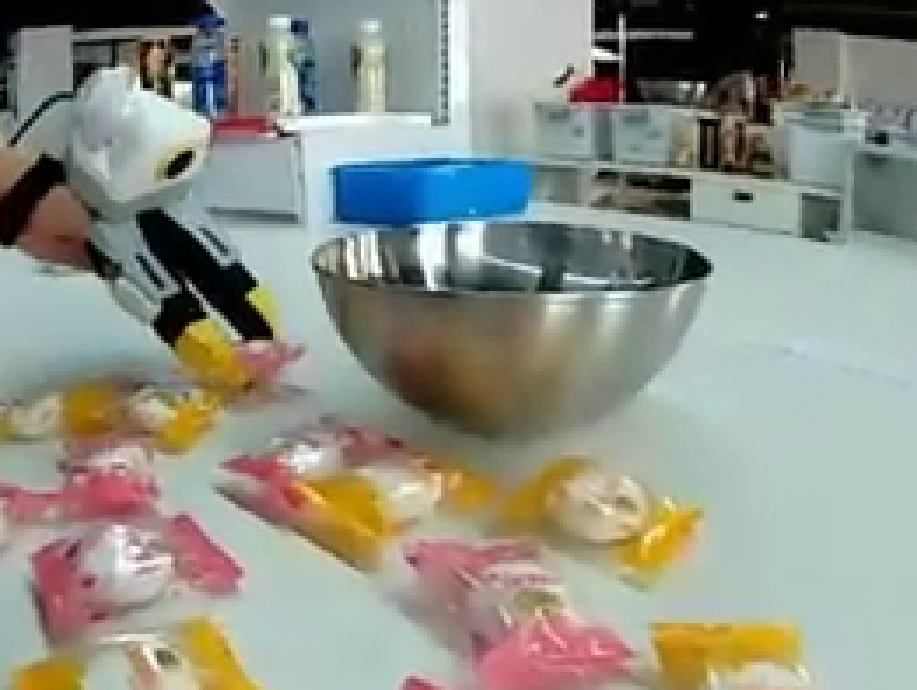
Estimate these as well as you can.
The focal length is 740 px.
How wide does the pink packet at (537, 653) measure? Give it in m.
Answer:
0.036
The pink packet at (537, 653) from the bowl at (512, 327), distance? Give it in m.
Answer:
0.131
